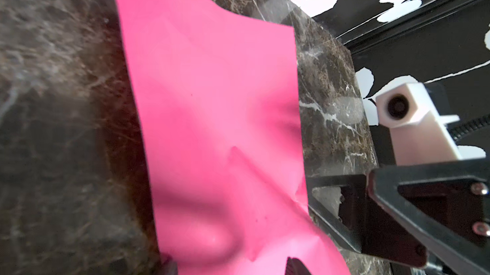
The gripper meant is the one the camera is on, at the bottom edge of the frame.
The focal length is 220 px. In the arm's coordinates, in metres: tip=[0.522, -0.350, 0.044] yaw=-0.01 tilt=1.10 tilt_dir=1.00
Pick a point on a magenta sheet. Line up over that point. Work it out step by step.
Magenta sheet: pixel (212, 62)
Spot straight below the gripper: (190, 263)
Error right in the image ≈ -0.001 m
Error up in the image ≈ 0.109 m
Image right, in the arm's axes = (cos(yaw), sin(yaw)) = (cos(-0.01), sin(-0.01)) = (1.000, -0.010)
Image up, in the arm's axes = (-sin(yaw), cos(yaw)) = (0.010, 1.000)
Move = error right × image right + error up × image up = -0.001 × (1.000, -0.010) + 0.109 × (0.010, 1.000) = (0.000, 0.109) m
Target = tip + move = (0.522, -0.350) + (0.000, 0.109) = (0.522, -0.241) m
Distance to move = √(0.000² + 0.109²) = 0.109 m
Lined up to begin with (within 0.02 m)? 0.109 ≥ 0.02, so no
